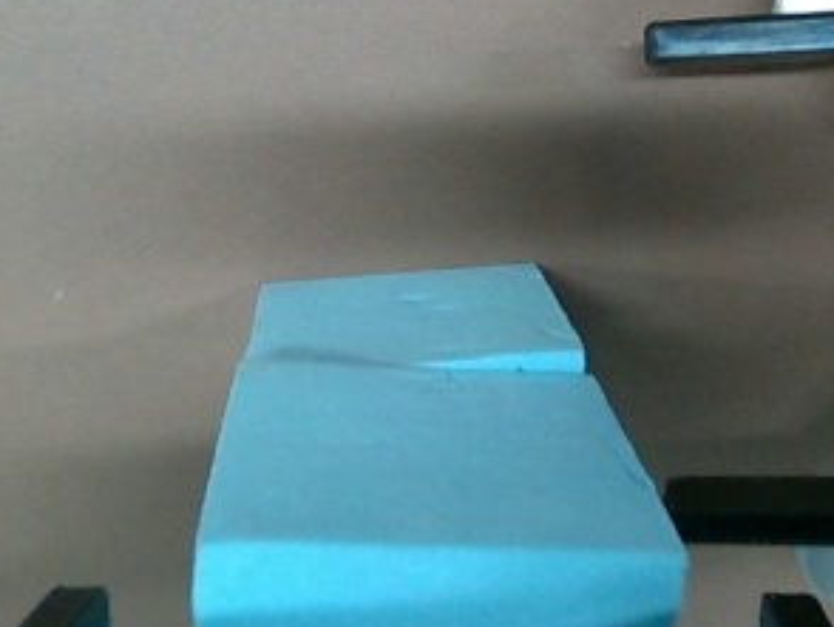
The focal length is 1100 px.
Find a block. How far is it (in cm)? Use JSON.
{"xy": [438, 594], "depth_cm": 12.9}
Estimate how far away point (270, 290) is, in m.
0.24
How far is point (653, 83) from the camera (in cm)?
25.0
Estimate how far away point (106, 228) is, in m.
0.24
